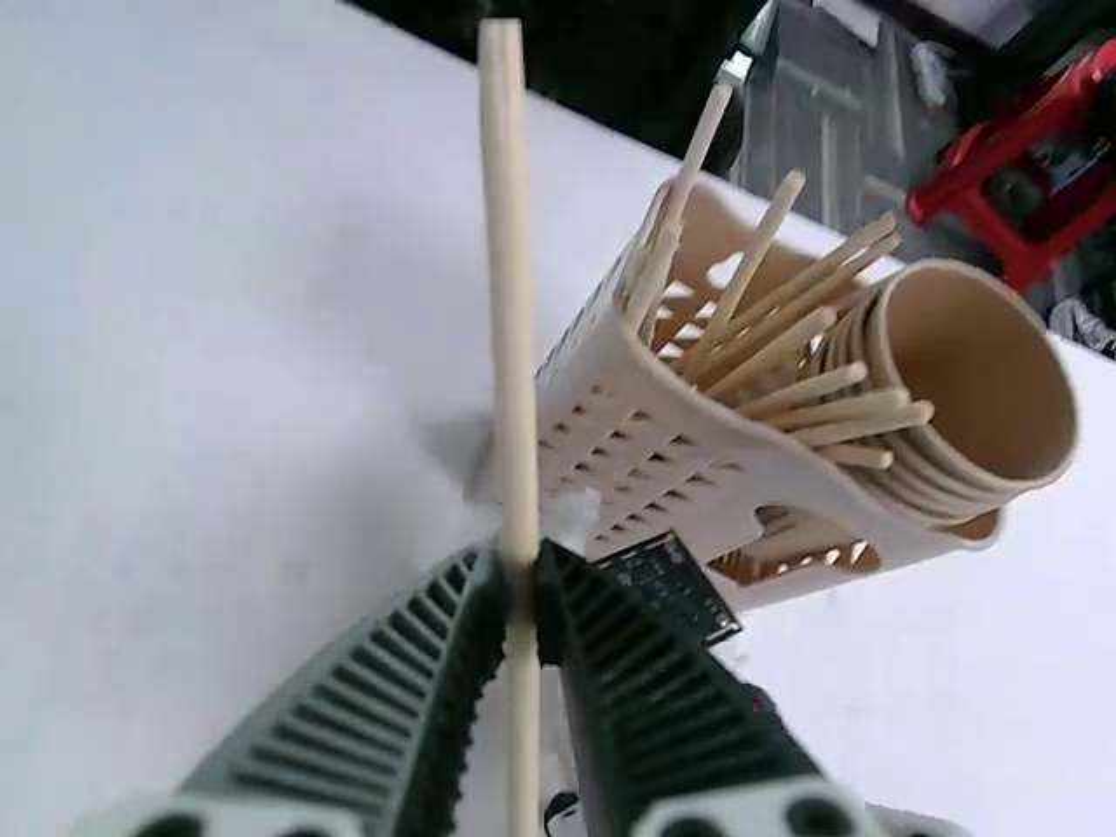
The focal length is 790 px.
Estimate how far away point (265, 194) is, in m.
0.378
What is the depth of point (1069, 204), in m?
1.579
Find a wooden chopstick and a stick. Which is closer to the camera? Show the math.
Wooden chopstick: at (916, 414), depth ≈ 20.6 cm
Stick: at (761, 244), depth ≈ 26.7 cm
Compare the depths: 20.6 < 26.7
Closer: wooden chopstick
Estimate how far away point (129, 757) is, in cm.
27.4
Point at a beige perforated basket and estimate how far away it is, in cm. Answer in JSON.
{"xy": [780, 523], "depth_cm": 28.4}
